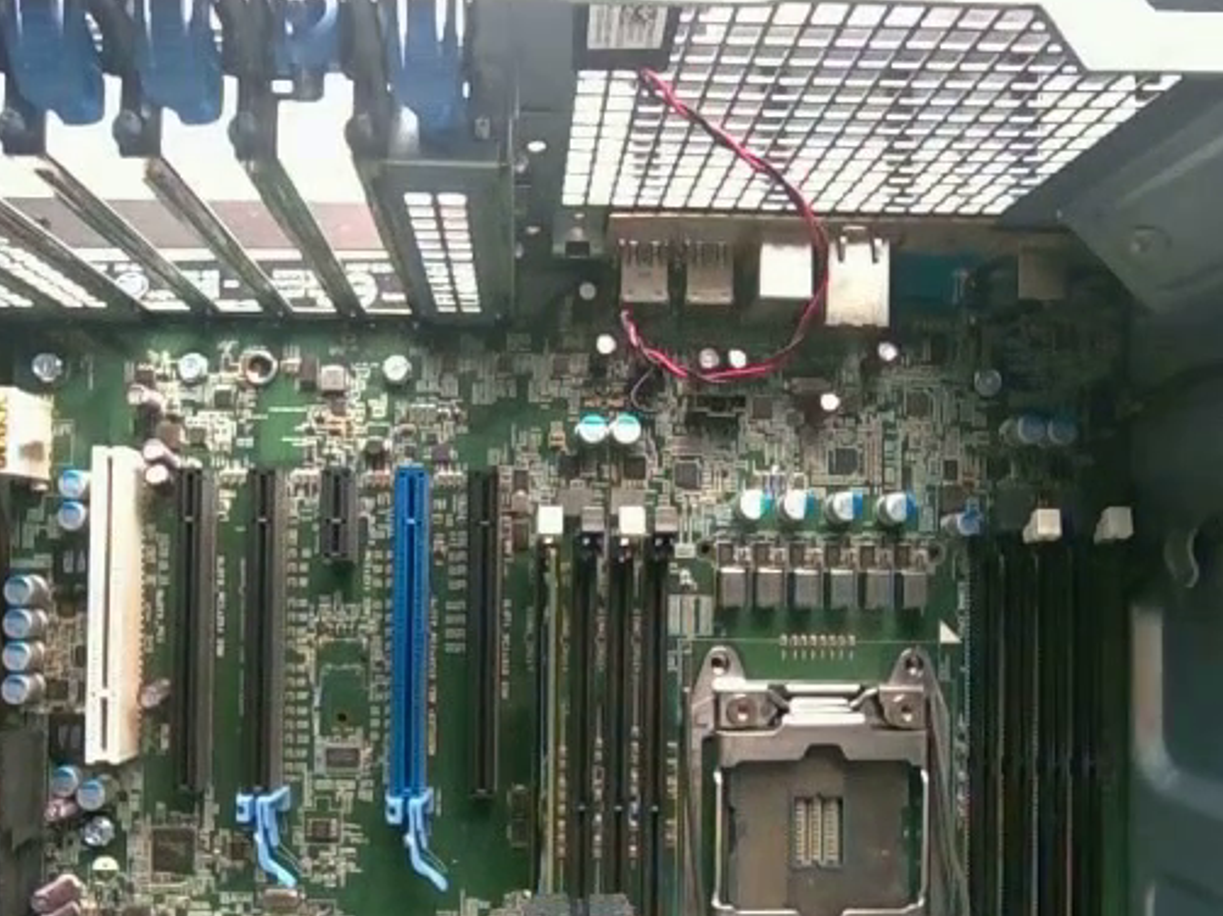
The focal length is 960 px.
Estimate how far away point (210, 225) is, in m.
0.20
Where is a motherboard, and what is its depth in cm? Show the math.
Position in the image: (415, 634)
Endpoints: (10, 698), (1099, 678)
Apparent size = √((1099 − 10)² + (698 − 678)²) = 1089 px
Real size ≈ 30.9 cm
Depth = focal length × real size ÷ apparent size = 960 × 30.9 ÷ 1089 = 27.2 cm
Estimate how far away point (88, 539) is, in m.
0.27
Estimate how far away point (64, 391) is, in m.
0.28
